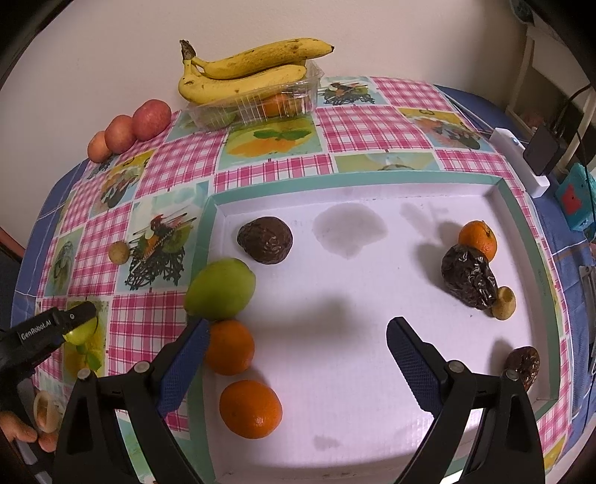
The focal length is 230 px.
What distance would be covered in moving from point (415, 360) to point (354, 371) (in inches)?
2.47

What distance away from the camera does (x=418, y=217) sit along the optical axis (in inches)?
6.63

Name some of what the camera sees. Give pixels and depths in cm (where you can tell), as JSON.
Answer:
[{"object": "dark wrinkled fruit", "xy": [265, 240], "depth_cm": 14.6}, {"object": "white tray", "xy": [373, 410], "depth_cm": 11.5}, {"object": "clear plastic box", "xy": [261, 106]}, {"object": "larger green fruit", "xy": [221, 289], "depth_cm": 12.6}]

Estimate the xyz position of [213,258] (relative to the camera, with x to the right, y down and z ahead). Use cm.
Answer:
(-6.4, 0.2, 16.8)

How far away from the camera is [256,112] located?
24.0 cm

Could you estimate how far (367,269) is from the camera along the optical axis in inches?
6.14

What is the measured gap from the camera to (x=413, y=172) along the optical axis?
0.158 m

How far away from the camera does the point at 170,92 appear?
0.980 ft

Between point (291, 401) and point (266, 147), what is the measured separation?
232mm

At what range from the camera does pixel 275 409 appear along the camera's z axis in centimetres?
10.5

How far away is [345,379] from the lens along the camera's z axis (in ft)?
0.416

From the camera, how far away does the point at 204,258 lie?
6.23 inches

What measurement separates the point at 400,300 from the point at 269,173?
0.515ft

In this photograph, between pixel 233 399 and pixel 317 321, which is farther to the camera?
pixel 317 321

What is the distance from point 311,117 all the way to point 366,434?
32.0 centimetres

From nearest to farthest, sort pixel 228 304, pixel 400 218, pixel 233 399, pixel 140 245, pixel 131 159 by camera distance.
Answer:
1. pixel 233 399
2. pixel 228 304
3. pixel 400 218
4. pixel 140 245
5. pixel 131 159

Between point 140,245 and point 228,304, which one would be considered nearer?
point 228,304

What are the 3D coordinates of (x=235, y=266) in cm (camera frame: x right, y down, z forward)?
(-3.8, 0.6, 13.8)
